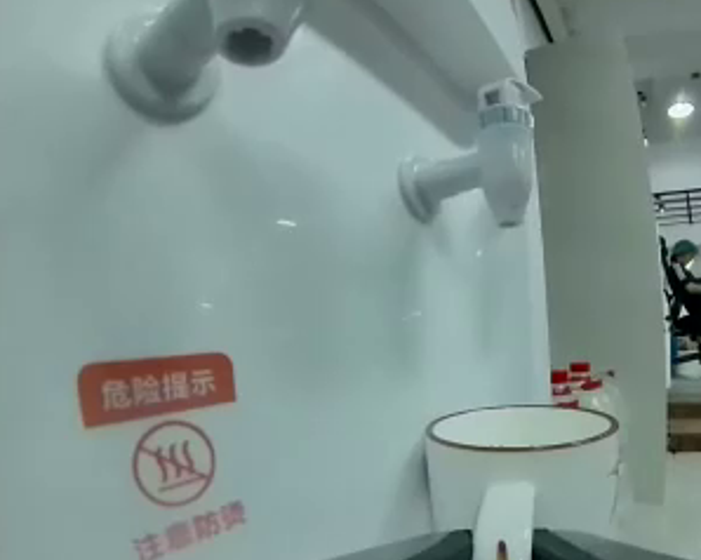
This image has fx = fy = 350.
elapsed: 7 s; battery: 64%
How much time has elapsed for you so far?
7 seconds have elapsed so far.
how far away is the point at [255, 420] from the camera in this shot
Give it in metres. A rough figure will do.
Around 0.11 m.
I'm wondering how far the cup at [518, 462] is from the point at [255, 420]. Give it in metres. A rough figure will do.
Around 0.08 m.
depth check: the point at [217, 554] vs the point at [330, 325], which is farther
The point at [330, 325].
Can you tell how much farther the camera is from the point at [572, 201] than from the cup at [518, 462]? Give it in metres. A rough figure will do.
Around 1.09 m.
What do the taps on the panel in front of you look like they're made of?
They look like they're made of plastic.
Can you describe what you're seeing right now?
I see a white cup near a glossy white panel with two taps and a red warning label, with a pillar, some red-capped bottles and a person in the background.
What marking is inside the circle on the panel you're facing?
The circle holds three wavy lines above a horizontal line, with a diagonal slash across it.
